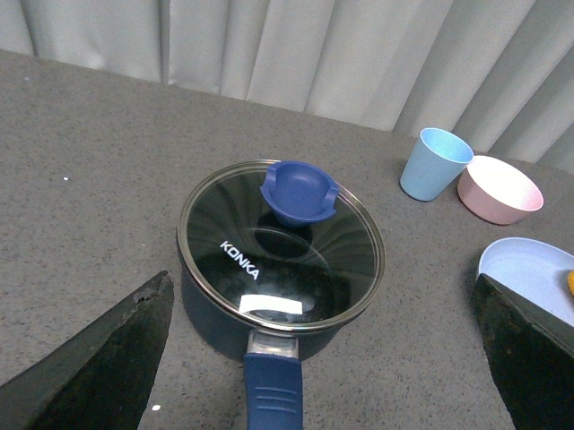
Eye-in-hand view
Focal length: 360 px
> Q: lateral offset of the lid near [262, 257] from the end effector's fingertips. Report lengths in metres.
0.027 m to the left.
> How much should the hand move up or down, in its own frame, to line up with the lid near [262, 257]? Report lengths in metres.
0.085 m down.
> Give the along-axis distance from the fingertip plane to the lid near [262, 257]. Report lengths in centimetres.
13.2 cm forward.
